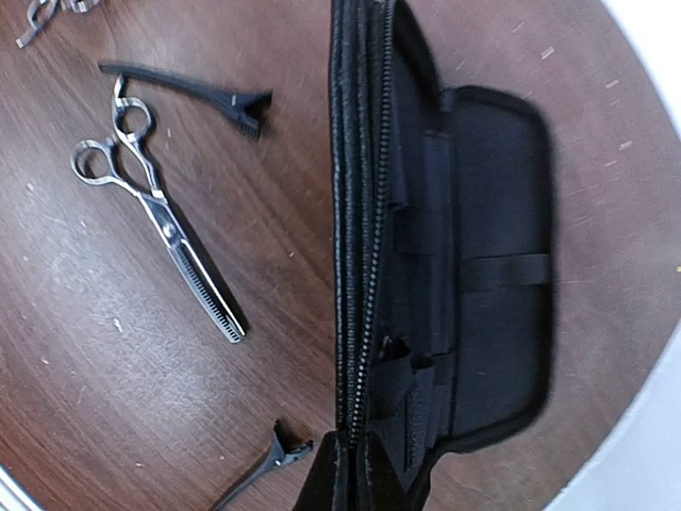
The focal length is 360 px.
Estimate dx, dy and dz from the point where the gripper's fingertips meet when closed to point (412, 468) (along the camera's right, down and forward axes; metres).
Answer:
(0.040, 0.079, 0.102)

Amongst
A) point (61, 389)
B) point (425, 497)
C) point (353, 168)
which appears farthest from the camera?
point (425, 497)

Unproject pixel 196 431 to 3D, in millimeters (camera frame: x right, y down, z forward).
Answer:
(-90, 107, 186)

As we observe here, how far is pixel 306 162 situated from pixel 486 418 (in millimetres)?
205

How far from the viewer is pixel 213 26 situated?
0.180 m

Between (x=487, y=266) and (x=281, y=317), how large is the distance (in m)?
0.128

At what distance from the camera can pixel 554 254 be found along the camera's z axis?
0.232 m

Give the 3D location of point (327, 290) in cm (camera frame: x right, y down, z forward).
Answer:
(-1.0, 2.0, 19.9)

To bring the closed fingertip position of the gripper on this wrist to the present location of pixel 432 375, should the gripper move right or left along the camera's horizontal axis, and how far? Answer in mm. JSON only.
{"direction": "right", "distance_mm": 49}

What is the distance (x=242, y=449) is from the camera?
0.192 metres

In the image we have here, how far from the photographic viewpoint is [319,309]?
199 millimetres

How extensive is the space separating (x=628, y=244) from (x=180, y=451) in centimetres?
38.4

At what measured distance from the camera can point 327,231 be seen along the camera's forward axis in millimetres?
198

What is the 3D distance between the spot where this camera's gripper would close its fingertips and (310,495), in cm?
3.3

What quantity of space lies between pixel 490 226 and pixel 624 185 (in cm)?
16.8

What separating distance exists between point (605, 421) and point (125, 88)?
0.469 meters

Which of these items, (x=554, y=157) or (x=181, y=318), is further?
(x=554, y=157)

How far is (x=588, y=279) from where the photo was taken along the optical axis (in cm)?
24.2

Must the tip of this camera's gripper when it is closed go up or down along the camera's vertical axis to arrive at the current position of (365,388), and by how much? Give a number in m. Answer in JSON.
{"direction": "up", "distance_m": 0.022}

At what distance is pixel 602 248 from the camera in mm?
245

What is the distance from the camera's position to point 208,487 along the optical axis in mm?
187

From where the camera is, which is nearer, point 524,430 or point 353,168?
point 353,168

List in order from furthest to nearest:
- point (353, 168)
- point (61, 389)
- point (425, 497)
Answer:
point (425, 497), point (61, 389), point (353, 168)

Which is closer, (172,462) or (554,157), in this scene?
(172,462)

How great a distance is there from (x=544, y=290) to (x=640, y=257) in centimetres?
14.0

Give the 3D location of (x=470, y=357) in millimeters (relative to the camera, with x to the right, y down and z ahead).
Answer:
(79, 65, 212)

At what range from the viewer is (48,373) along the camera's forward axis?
0.164m
